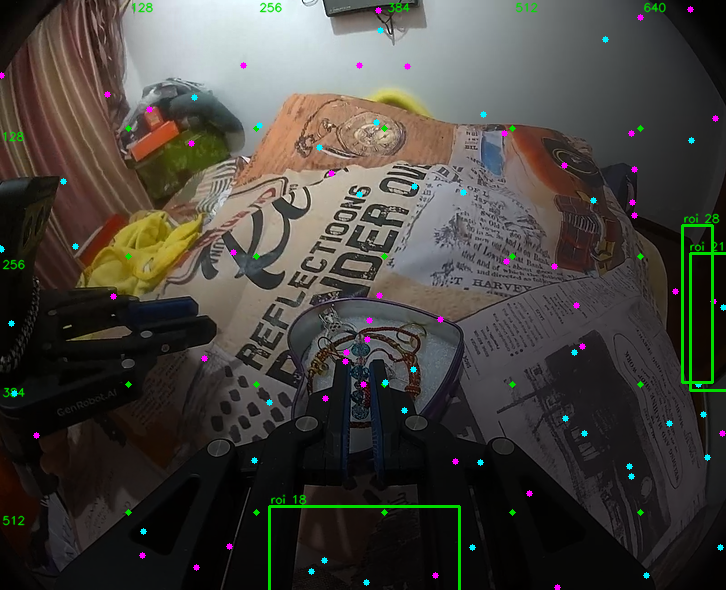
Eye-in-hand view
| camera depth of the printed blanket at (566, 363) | 14 cm. |
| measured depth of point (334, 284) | 22 cm. |
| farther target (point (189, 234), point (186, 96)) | Point (186, 96). |
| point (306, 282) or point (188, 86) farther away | Point (188, 86). |
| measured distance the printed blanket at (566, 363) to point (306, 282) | 21 cm. |
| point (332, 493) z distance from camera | 12 cm. |
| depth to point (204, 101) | 108 cm. |
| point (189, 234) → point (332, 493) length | 57 cm. |
